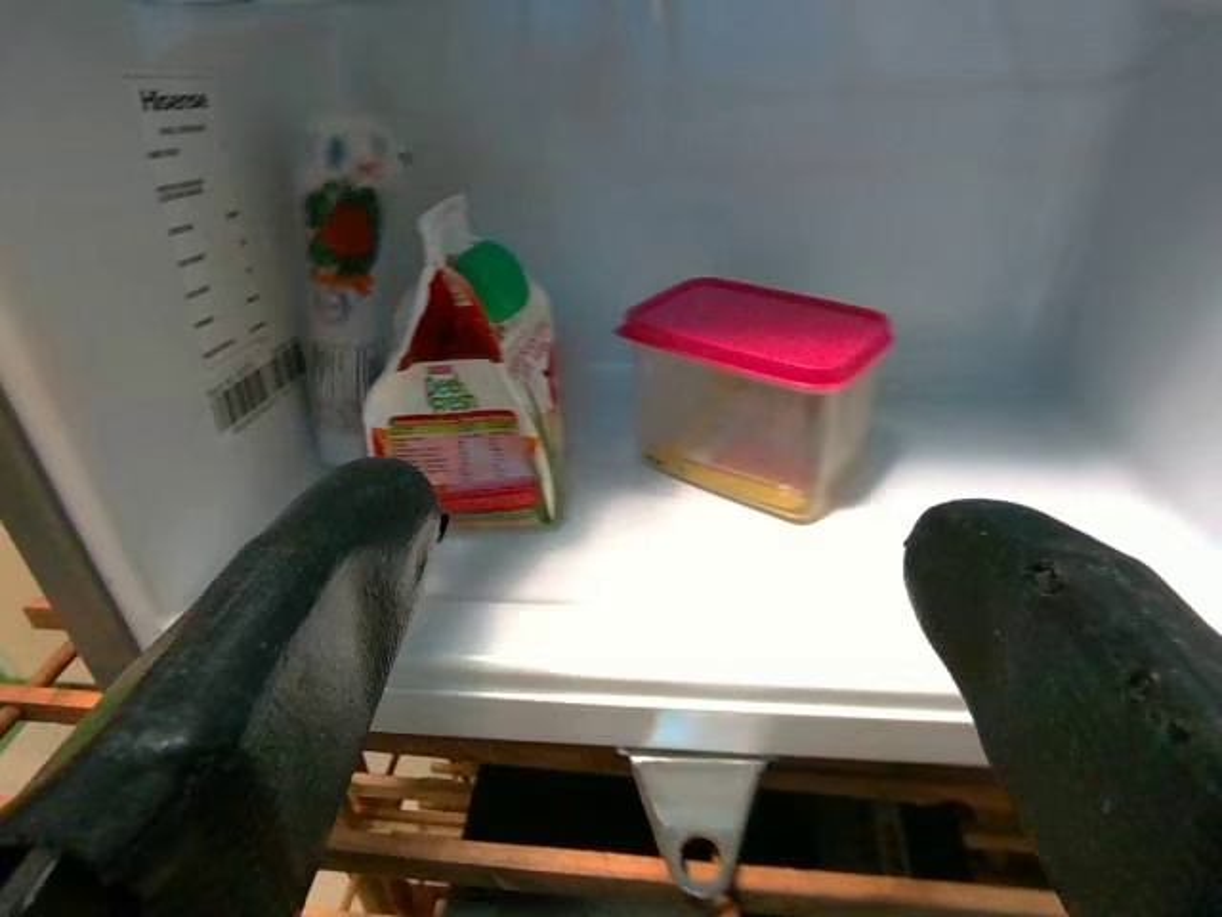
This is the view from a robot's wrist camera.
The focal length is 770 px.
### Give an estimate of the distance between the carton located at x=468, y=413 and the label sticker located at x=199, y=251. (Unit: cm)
10

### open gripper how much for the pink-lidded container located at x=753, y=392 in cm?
9

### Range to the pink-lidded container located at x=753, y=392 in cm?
28

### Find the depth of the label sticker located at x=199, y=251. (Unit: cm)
26

